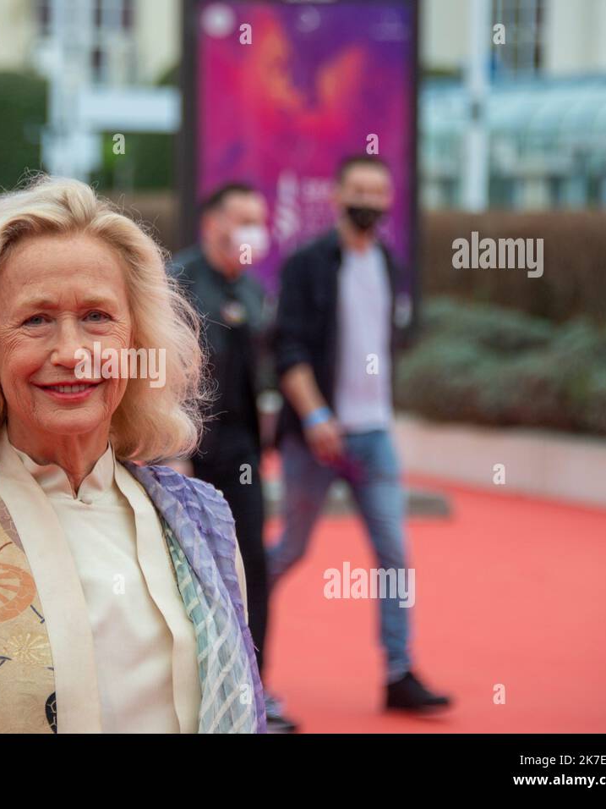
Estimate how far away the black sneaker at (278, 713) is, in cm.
555.5
